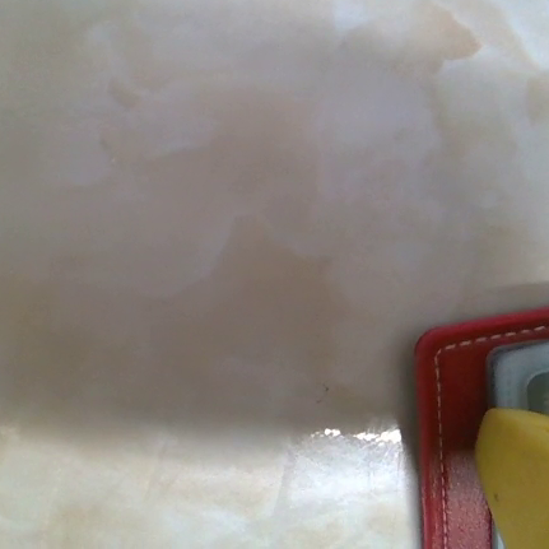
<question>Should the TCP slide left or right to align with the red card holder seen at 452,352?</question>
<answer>right</answer>
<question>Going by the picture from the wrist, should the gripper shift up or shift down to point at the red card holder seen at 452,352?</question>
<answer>up</answer>
